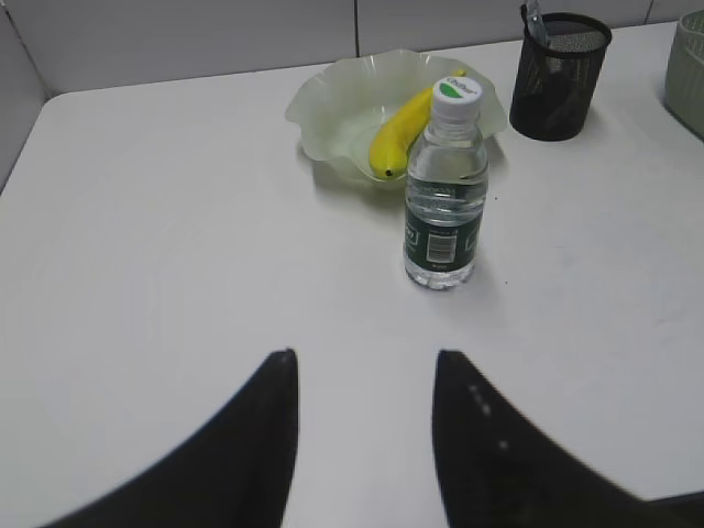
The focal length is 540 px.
Please report the distance between the fingertips and the bottle. Measure in millimeters. A rough figure will do. Return JSON.
=> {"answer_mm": 249}
